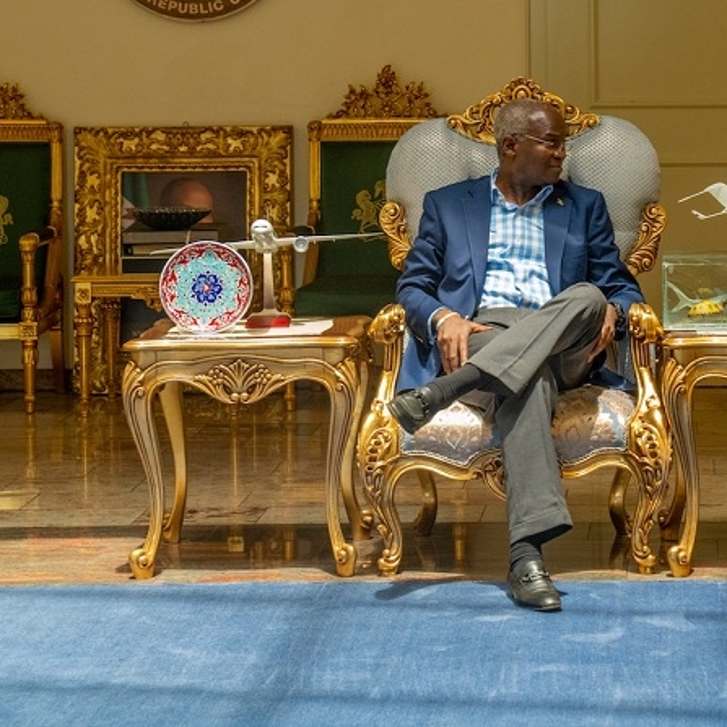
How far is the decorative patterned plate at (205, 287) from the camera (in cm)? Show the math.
Opposite edges: (158, 286), (253, 286)
Physical span ≈ 23.6 cm
Span in pixels = 253 - 158 = 95 px
Focal length ≈ 1740 px
Depth = focal length × physical span / span in pixels = 1740 × 23.6 / 95 = 432.3 cm
